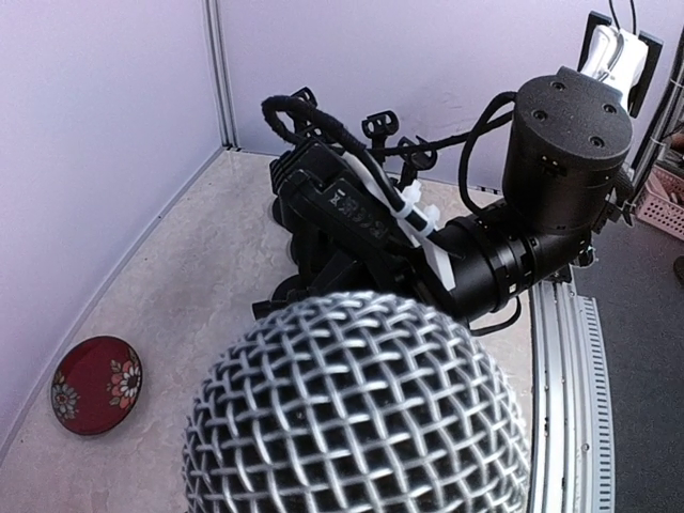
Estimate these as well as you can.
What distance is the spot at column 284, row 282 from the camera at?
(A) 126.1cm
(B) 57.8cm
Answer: B
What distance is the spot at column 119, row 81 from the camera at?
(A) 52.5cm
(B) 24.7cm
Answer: A
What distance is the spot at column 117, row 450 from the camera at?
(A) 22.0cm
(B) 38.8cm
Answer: B
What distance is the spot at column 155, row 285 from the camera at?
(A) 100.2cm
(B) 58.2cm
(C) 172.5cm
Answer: B
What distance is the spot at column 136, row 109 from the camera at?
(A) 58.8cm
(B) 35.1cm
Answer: A
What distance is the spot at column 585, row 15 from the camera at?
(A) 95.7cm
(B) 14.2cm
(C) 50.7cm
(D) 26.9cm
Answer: C
